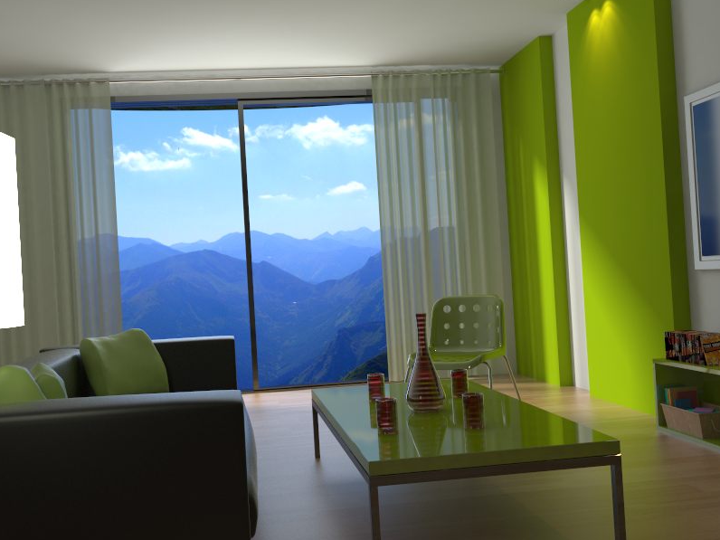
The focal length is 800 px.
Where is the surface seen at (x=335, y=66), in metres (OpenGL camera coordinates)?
(-0.20, 1.67, -6.56)

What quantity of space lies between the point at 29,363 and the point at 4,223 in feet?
6.16

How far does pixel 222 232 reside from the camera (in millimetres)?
12652

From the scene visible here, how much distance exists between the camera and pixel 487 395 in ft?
11.8

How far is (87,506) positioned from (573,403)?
3976 millimetres

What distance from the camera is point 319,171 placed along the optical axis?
12.9 meters

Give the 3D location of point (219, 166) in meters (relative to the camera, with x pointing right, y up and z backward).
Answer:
(-2.24, 1.64, -12.66)

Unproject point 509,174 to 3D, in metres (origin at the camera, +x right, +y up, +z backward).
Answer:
(1.27, 0.81, -6.85)

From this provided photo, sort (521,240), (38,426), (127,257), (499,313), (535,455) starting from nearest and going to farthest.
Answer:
(38,426), (535,455), (499,313), (521,240), (127,257)

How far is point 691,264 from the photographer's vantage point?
447 cm

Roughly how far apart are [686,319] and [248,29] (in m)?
3.33

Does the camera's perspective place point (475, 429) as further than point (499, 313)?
No

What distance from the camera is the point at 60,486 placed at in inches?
74.1

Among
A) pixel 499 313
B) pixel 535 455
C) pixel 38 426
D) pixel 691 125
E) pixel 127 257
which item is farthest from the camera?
pixel 127 257

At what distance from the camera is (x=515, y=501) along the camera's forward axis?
3151mm

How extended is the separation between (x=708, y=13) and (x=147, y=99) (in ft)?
13.7

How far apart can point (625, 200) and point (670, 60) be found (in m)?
0.86

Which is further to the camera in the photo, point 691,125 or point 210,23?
point 210,23

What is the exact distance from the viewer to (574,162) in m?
5.83

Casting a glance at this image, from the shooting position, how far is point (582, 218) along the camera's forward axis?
18.1 feet

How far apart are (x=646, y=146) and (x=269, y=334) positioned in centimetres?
885

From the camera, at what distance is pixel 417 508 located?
10.2 ft

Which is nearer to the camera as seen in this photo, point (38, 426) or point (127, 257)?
point (38, 426)
